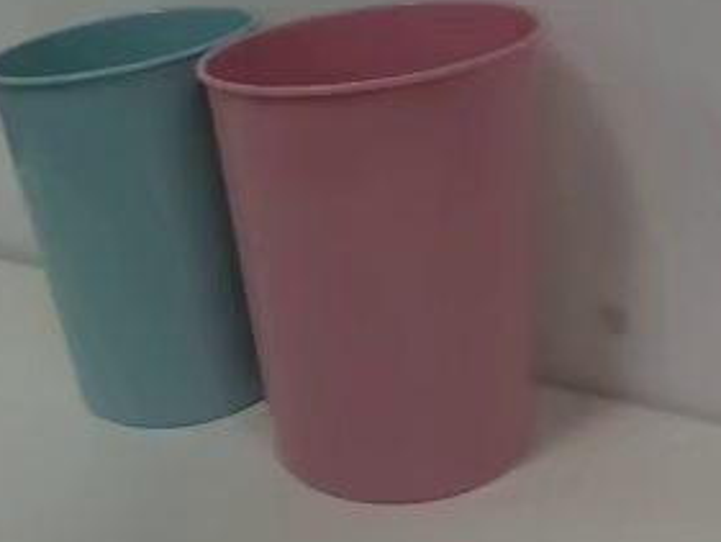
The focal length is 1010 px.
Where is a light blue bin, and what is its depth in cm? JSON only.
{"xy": [139, 224], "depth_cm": 56.5}
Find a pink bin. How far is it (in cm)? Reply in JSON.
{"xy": [396, 265], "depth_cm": 45.6}
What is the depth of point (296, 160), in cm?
43.9
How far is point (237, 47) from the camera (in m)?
0.518
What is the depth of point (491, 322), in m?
0.486
